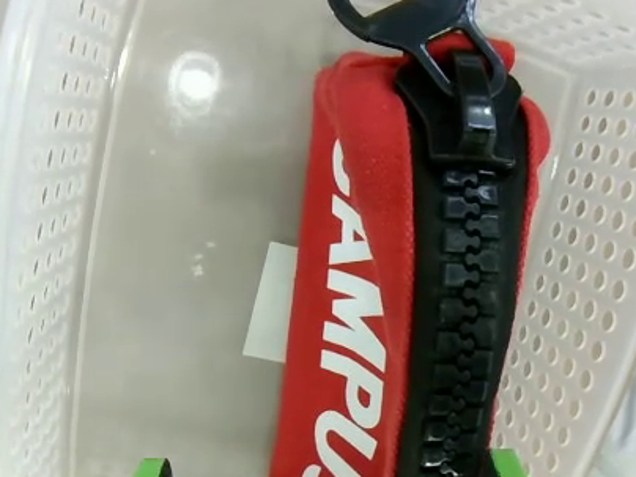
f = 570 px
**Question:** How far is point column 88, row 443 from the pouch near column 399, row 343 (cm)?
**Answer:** 16.9 cm

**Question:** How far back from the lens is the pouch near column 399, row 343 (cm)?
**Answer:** 14.1 cm

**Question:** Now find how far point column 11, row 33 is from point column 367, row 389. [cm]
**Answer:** 15.2 cm

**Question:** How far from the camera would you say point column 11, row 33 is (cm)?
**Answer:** 13.2 cm

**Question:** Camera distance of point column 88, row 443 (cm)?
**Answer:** 23.5 cm

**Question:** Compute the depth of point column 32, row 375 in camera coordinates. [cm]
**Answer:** 18.3 cm

